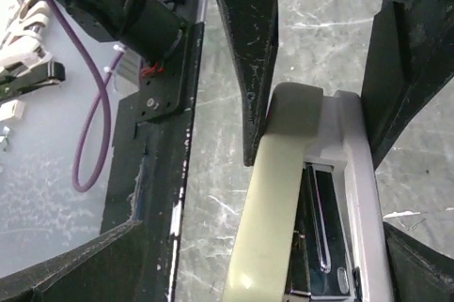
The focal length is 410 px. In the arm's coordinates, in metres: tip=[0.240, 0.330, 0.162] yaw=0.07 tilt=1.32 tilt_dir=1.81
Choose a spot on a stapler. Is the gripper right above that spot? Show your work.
Stapler: pixel (307, 273)
Where the gripper would land: (390, 285)
Gap right in the image ≈ 0.026 m (measured parallel to the ground, though from here the point appears left of the landing spot)
Gap up in the image ≈ -0.020 m (measured parallel to the ground, though from here the point appears above the landing spot)
Image right, in the arm's axes = (cos(yaw), sin(yaw)) = (cos(0.07), sin(0.07)) = (0.998, 0.070)
Image up, in the arm's axes = (-sin(yaw), cos(yaw)) = (-0.070, 0.998)
Move = gap right × image right + gap up × image up = 0.026 × (0.998, 0.070) + (-0.020) × (-0.070, 0.998) = (0.027, -0.018) m
New position = tip + move = (0.240, 0.330) + (0.027, -0.018) = (0.267, 0.312) m
Distance to move = √(0.027² + (-0.018)²) = 0.032 m
Lined up (within 0.02 m)? 0.032 ≥ 0.02, so no
